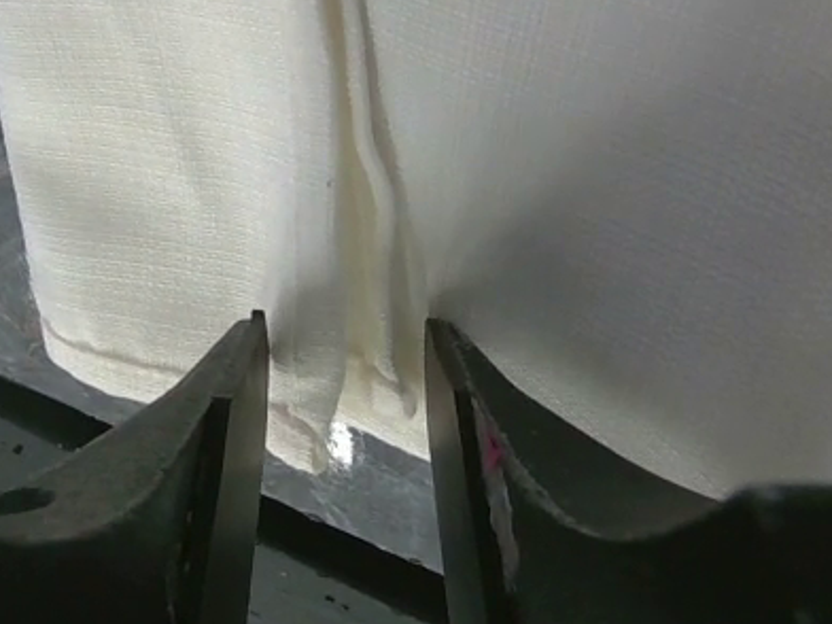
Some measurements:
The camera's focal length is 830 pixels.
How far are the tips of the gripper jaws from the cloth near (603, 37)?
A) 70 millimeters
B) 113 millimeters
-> A
